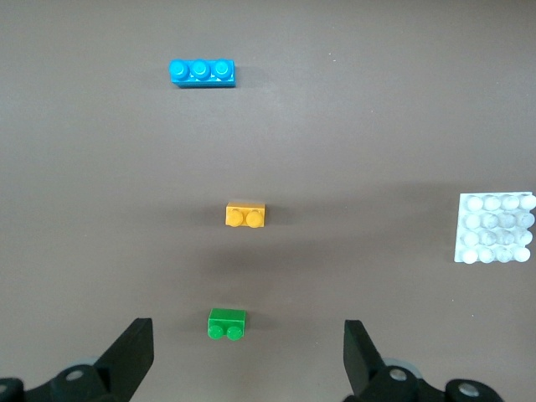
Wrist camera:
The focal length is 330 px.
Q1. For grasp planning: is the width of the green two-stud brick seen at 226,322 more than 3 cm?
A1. yes

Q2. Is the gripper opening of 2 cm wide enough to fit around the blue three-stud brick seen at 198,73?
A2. no

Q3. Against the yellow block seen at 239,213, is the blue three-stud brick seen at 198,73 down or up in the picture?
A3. up

